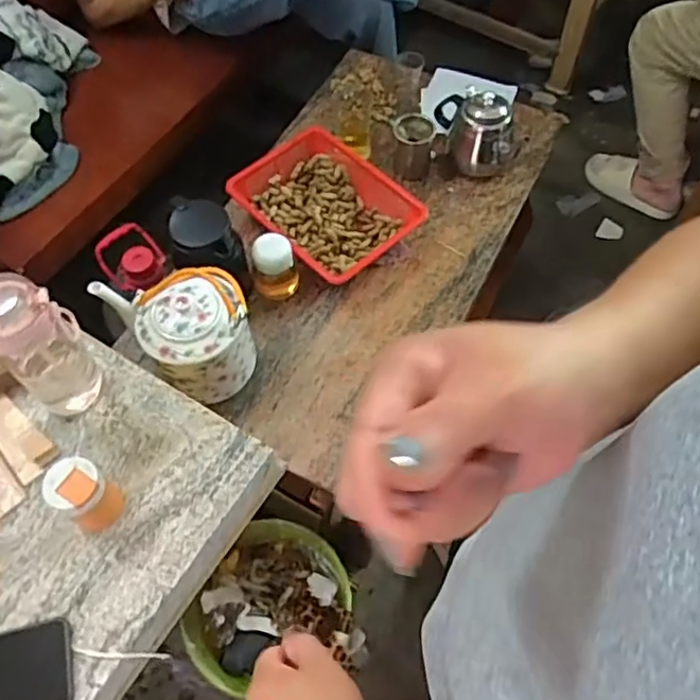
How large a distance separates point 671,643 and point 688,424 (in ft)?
0.246

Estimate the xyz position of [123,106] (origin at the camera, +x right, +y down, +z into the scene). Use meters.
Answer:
(-0.599, -0.644, 1.728)

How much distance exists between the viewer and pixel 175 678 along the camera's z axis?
49.02 inches

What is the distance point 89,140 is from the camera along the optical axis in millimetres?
1623

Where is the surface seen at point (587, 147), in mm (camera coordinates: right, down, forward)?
(710, -605, 1957)

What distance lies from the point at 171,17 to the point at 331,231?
0.894 meters

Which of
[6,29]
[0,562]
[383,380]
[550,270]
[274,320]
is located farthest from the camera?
[550,270]

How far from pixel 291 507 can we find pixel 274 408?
0.224m

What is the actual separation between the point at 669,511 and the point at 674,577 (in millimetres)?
22

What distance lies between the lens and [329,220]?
116.8 centimetres

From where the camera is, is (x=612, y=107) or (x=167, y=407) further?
(x=612, y=107)

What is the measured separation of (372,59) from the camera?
1407 mm

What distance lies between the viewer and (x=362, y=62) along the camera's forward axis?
4.674ft

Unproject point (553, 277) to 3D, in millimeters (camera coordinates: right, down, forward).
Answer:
(543, -194, 1749)

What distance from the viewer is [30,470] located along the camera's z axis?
2.241 ft

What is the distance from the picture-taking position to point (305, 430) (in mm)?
1011

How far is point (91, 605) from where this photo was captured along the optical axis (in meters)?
0.620

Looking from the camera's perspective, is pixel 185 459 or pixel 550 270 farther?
pixel 550 270

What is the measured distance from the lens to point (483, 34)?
2074 millimetres

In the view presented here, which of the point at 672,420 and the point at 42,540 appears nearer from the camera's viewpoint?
the point at 672,420

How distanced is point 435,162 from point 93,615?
3.286 feet

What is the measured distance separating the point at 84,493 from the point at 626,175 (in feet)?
5.585

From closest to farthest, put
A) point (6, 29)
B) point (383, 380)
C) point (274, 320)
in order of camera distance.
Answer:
point (383, 380) → point (274, 320) → point (6, 29)
